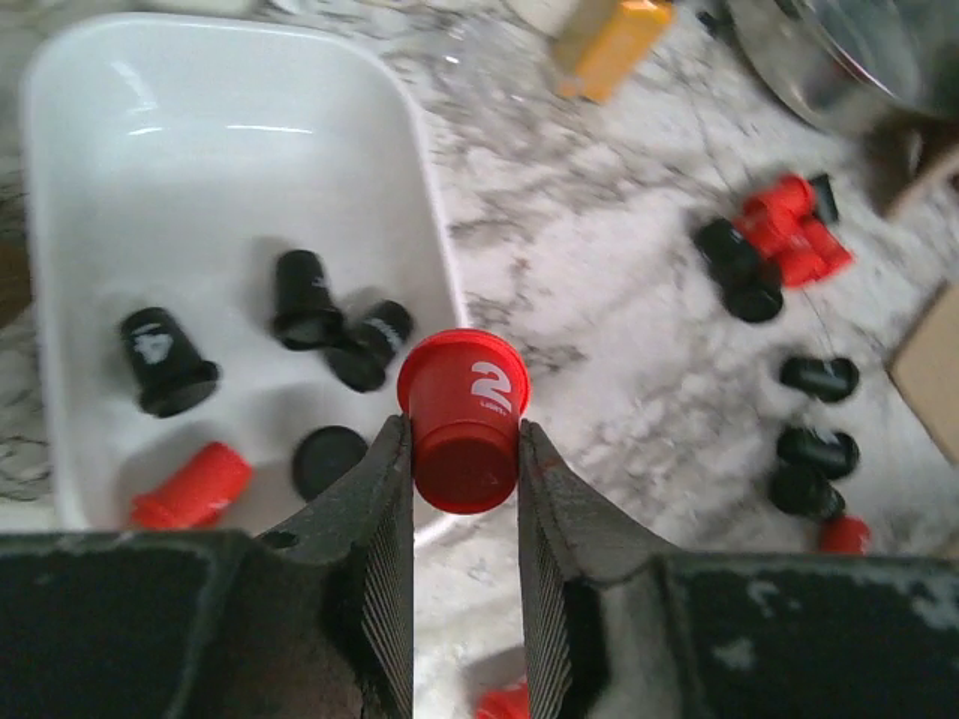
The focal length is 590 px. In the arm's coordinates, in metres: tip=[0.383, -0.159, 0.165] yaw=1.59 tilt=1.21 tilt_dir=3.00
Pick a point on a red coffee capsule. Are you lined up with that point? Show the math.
Red coffee capsule: at (465, 381)
Going straight down, the gripper lands at: (454, 432)
Offset right in the picture: about -0.002 m
Offset up in the picture: about 0.010 m
Picture right, in the arm's axes = (cos(yaw), sin(yaw)) = (cos(1.59), sin(1.59)) = (-0.019, 1.000)
Picture up, in the arm's axes = (-sin(yaw), cos(yaw)) = (-1.000, -0.019)
Move = offset right * picture right + offset up * picture up = -0.002 * (-0.019, 1.000) + 0.010 * (-1.000, -0.019) = (-0.010, -0.002) m
New position = tip + move = (0.383, -0.159) + (-0.010, -0.002) = (0.373, -0.161) m
Length of the move = sqrt((-0.010)^2 + (-0.002)^2) = 0.010 m
Lined up (within 0.02 m)? 0.010 < 0.02, so yes
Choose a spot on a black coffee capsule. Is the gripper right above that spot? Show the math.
Black coffee capsule: at (174, 378)
Going straight down, the gripper lands at: (454, 432)
Offset right in the picture: about -0.080 m
Offset up in the picture: about 0.040 m
Picture right, in the arm's axes = (cos(yaw), sin(yaw)) = (cos(1.59), sin(1.59)) = (-0.019, 1.000)
Picture up, in the arm's axes = (-sin(yaw), cos(yaw)) = (-1.000, -0.019)
Move = offset right * picture right + offset up * picture up = -0.080 * (-0.019, 1.000) + 0.040 * (-1.000, -0.019) = (-0.038, -0.081) m
New position = tip + move = (0.383, -0.159) + (-0.038, -0.081) = (0.345, -0.240) m
Length of the move = sqrt((-0.038)^2 + (-0.081)^2) = 0.089 m
Lined up (within 0.02 m)? 0.089 >= 0.02, so no
